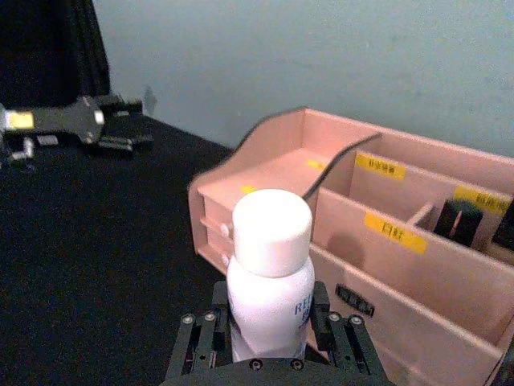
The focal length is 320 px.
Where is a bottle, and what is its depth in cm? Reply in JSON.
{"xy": [270, 273], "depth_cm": 12.6}
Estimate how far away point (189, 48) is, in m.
0.64
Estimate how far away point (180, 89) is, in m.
0.71
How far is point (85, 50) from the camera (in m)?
0.85
